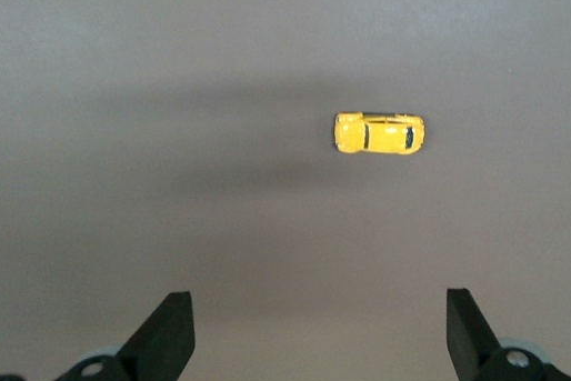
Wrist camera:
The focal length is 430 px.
[request] What's the left-right separation from the fingertips to the yellow beetle car @ (371, 132)? In mm, please. Tell me briefly.
[reply] Should be 39 millimeters to the right.
[request] In the wrist cam view, is the yellow beetle car @ (371, 132) up or down from where the gripper points, and by how much? In mm, please. Tell me briefly.
[reply] Around 28 millimeters up, I think.
